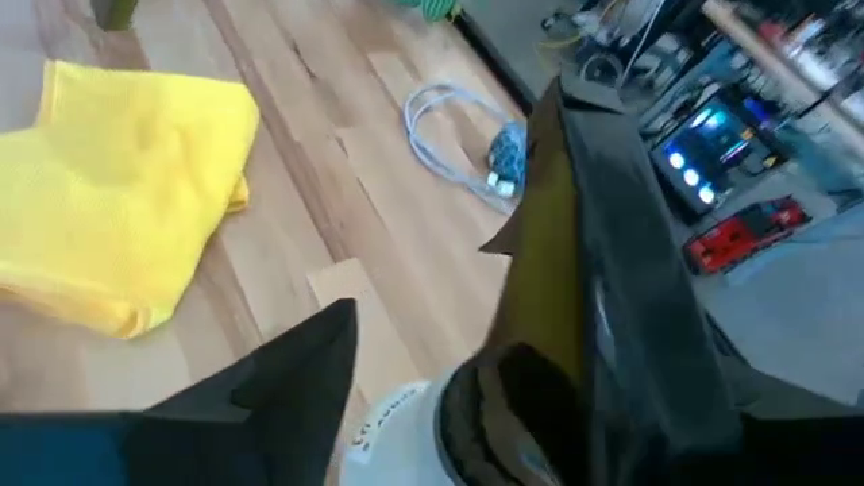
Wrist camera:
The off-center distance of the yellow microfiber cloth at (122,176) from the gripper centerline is 20.6 cm to the left.
